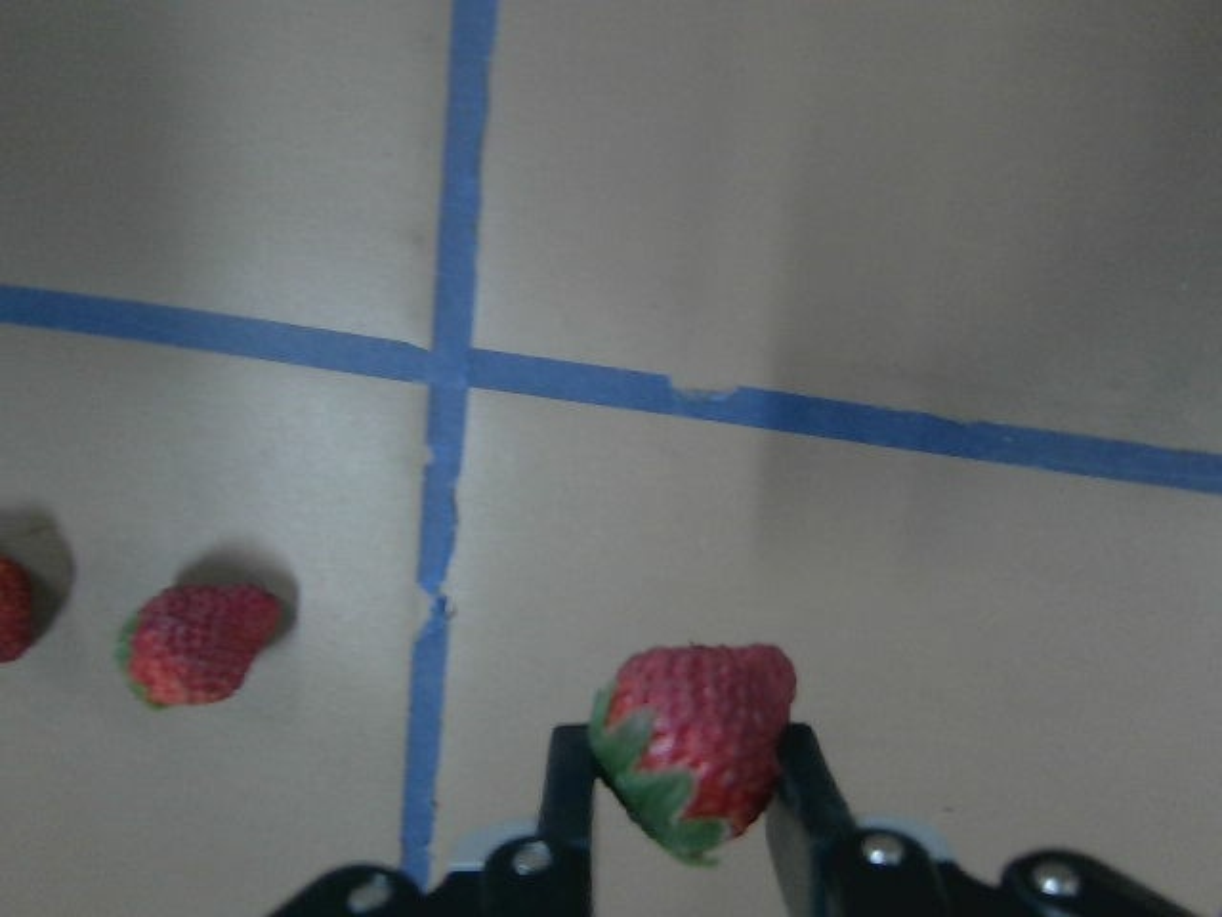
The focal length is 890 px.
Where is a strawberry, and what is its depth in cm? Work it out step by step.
Pixel: (690, 721)
Edge pixels: (664, 848), (705, 645)
Apparent size = sqrt((705 - 664)^2 + (848 - 645)^2) = 207 px
Real size: about 3.2 cm
Distance from the camera = focal length * real size / apparent size = 890 * 3.2 / 207 = 13.8 cm
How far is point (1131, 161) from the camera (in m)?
0.195
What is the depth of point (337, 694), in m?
0.250
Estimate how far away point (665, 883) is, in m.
0.265
